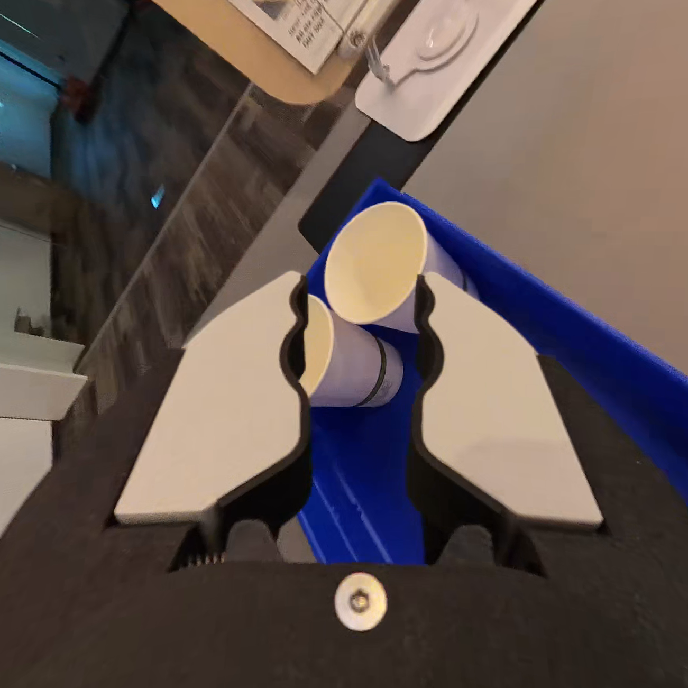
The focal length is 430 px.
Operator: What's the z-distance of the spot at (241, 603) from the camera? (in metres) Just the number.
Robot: 0.053
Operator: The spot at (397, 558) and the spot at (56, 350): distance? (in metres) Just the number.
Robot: 3.490
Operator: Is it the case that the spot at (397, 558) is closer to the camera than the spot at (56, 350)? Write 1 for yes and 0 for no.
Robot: 1
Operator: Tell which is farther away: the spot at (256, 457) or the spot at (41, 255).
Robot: spot at (41, 255)
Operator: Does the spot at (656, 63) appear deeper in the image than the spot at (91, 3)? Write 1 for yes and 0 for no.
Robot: 0
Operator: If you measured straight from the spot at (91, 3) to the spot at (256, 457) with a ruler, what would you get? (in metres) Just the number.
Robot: 6.729
